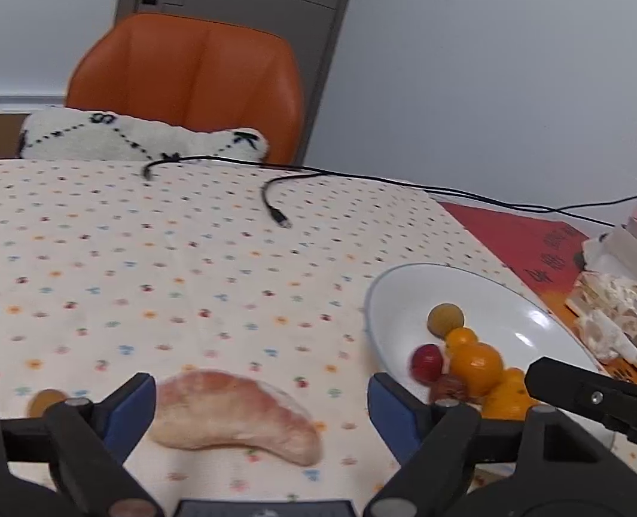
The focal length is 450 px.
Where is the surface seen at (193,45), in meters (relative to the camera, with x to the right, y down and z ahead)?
(-0.241, -0.436, 0.805)

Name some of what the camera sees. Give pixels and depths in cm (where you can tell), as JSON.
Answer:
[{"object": "nougat bag", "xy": [621, 313], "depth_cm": 41.3}, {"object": "orange chair", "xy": [188, 80], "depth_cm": 82.3}, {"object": "pink pomelo segment", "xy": [235, 418], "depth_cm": 19.8}, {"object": "small brown fruit", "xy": [47, 401]}, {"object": "white plate", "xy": [394, 295], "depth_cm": 31.0}, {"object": "red mat", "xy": [526, 241], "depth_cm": 62.3}]

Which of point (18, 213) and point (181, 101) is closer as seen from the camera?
point (18, 213)

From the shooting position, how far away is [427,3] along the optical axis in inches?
47.95

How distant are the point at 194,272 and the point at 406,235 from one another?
258 millimetres

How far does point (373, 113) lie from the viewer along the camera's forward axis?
1.49 meters

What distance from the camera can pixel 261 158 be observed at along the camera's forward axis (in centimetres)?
78.9

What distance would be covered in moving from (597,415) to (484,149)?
1.06m

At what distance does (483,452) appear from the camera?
0.09m

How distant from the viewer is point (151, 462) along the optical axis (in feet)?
0.58

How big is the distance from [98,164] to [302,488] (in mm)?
391

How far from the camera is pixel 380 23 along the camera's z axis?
143.0 centimetres

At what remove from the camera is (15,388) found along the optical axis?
179 mm

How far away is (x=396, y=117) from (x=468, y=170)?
1.164ft

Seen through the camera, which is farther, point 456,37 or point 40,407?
point 456,37

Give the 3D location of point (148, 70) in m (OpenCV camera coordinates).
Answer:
(-0.328, -0.378, 0.784)

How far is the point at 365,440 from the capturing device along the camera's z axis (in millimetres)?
228

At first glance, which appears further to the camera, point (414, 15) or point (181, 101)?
point (414, 15)
